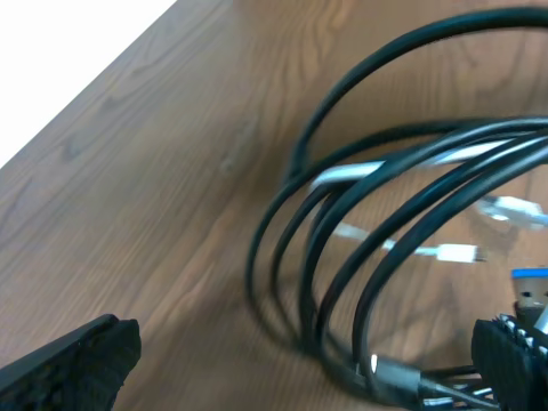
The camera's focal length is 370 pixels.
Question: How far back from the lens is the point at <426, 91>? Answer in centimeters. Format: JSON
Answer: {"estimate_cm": 37.6}

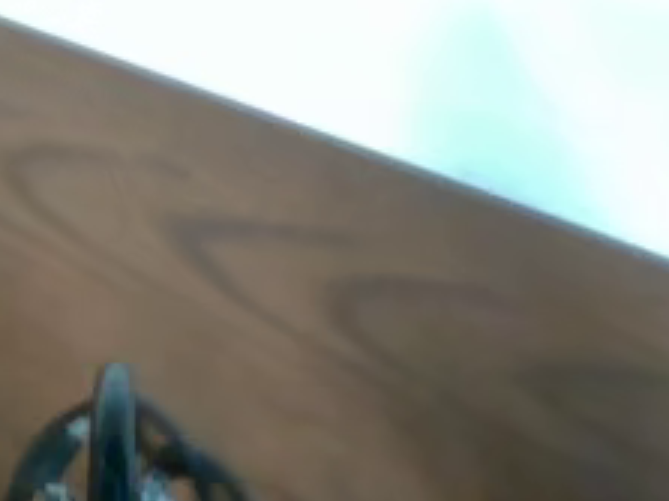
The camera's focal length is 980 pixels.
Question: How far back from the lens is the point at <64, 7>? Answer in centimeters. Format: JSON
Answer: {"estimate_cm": 58.2}

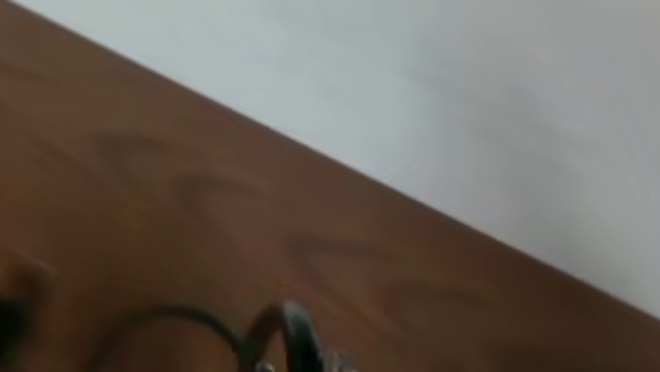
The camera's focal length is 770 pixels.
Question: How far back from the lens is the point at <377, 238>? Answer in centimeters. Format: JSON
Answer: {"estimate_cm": 69.0}

